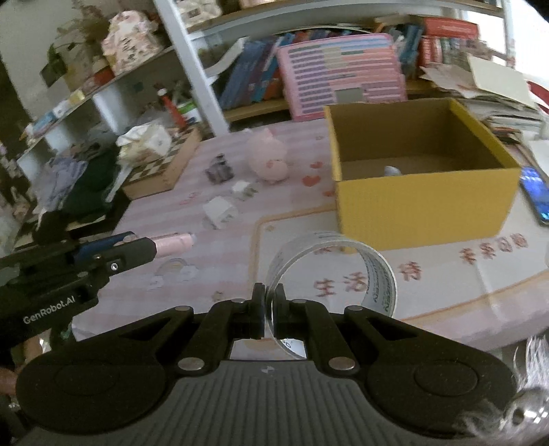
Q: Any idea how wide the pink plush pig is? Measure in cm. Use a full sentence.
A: The estimated width of the pink plush pig is 7.0 cm.
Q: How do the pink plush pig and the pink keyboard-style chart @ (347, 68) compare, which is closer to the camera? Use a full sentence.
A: Looking at the pink plush pig and the pink keyboard-style chart @ (347, 68), the camera sits closer to the pink plush pig.
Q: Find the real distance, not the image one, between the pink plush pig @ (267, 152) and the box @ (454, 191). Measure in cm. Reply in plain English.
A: Straight-line distance, the pink plush pig @ (267, 152) to the box @ (454, 191): 30.9 cm.
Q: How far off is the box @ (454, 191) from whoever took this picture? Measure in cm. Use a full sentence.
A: In camera coordinates, the box @ (454, 191) has a depth of 21.3 cm.
